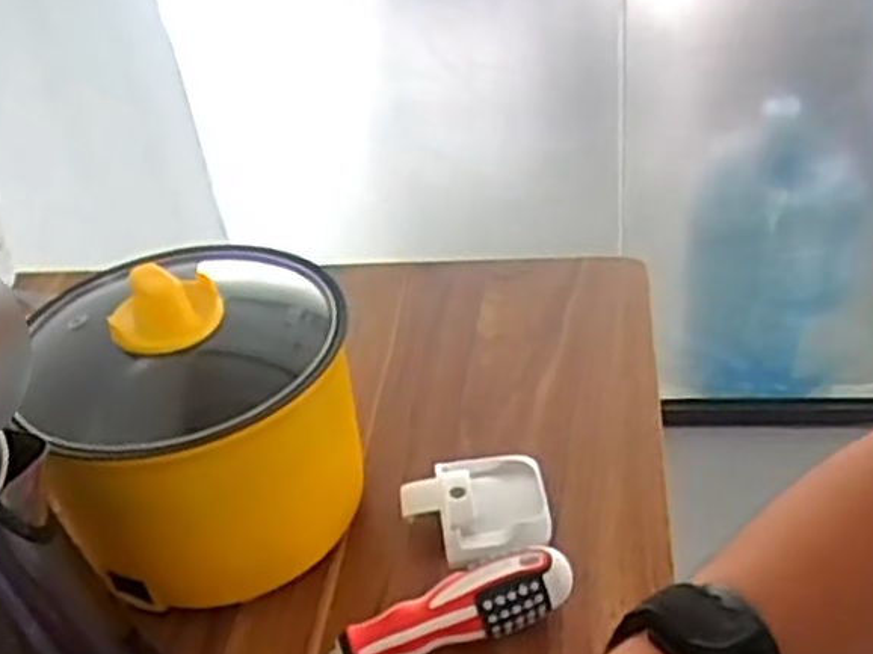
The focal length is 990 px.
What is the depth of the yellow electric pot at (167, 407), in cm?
52.5
